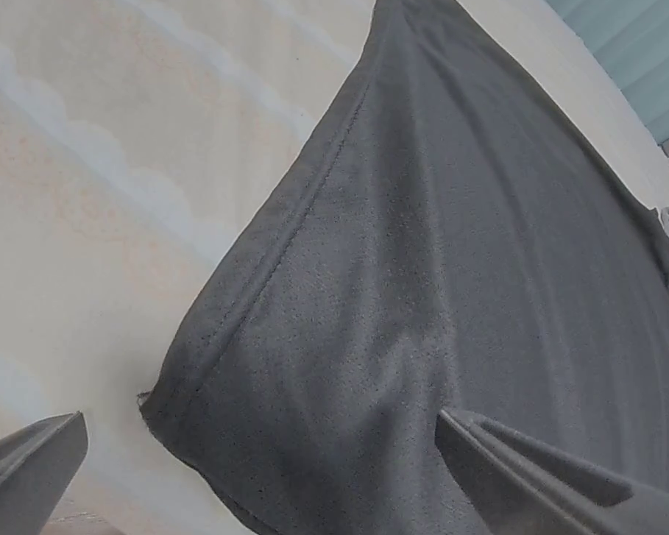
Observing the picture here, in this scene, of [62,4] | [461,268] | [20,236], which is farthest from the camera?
[461,268]

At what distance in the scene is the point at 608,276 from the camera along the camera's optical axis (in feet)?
0.990

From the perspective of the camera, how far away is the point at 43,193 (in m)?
0.096

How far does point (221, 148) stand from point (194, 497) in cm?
12.2

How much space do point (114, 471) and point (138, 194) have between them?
0.088 m

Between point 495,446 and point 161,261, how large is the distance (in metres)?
0.105

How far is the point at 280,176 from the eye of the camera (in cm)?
14.9

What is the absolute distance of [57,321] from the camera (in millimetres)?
92

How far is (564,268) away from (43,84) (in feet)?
1.026

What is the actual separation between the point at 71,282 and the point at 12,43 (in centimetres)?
10.2

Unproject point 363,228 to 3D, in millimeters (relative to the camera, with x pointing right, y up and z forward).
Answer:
(12, 16, 158)

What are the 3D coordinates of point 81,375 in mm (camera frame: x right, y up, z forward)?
(-71, -33, 92)

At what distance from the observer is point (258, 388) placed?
0.114m

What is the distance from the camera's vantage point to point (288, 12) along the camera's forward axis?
19.2 centimetres

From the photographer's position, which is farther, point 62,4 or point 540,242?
point 540,242

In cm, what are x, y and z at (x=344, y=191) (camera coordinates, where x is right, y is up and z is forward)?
(0.4, 3.2, 16.3)

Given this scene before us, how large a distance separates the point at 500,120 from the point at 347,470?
272 millimetres

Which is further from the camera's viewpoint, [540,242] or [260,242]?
[540,242]

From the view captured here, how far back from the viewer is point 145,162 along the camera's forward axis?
0.119 m

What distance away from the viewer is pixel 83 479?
90 millimetres

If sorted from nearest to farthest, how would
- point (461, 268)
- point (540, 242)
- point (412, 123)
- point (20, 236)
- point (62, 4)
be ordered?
point (20, 236) → point (62, 4) → point (461, 268) → point (412, 123) → point (540, 242)

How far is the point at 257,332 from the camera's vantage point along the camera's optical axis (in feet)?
0.399

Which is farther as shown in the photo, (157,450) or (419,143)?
(419,143)
